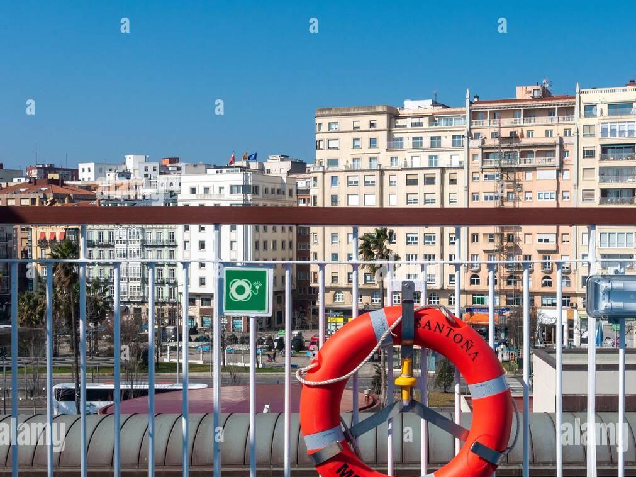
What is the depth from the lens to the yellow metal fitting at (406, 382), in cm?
304.3
